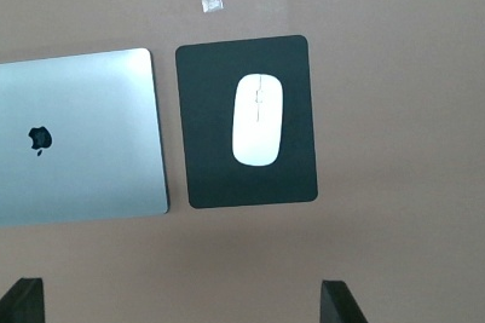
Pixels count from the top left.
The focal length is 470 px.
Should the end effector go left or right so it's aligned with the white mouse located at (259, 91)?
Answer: right
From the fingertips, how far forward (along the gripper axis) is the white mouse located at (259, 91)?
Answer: 0.416m
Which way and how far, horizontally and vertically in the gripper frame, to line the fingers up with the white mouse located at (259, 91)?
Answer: right 0.066m and up 0.054m
